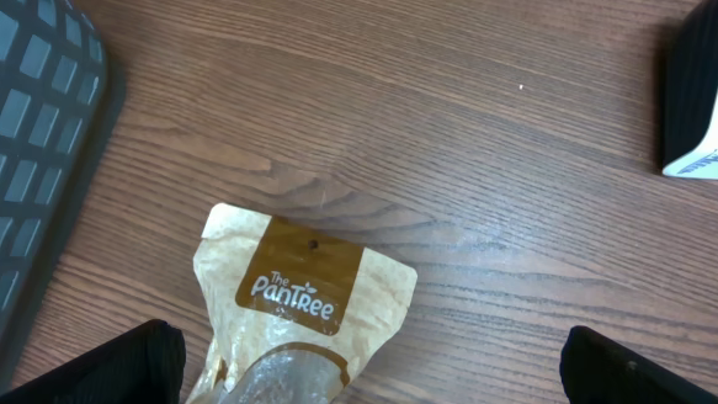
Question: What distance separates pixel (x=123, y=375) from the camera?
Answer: It's 0.078 metres away.

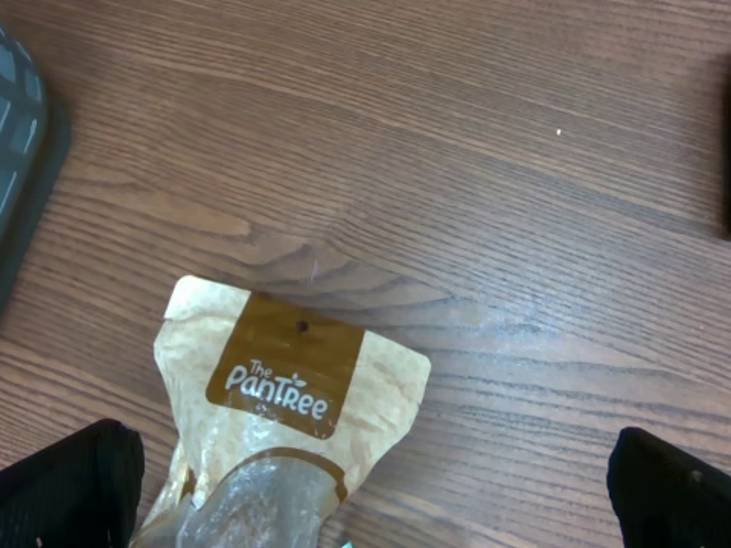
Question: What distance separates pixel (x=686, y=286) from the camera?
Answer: It's 0.291 metres away.

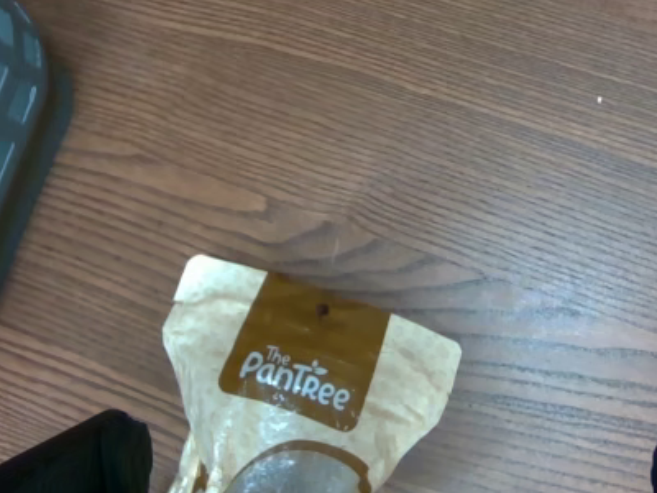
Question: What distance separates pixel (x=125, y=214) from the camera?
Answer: It's 0.332 metres away.

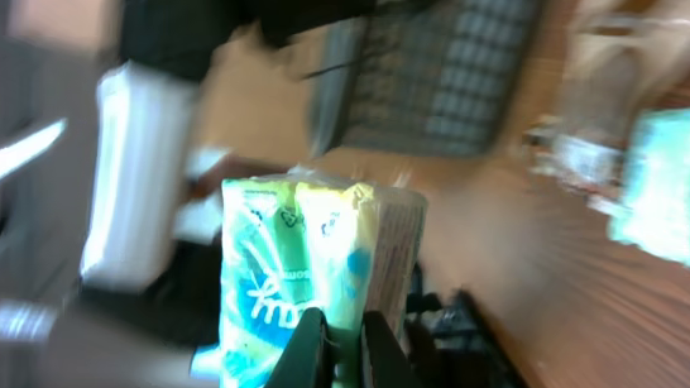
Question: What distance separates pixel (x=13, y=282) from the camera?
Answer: It's 3.199 metres away.

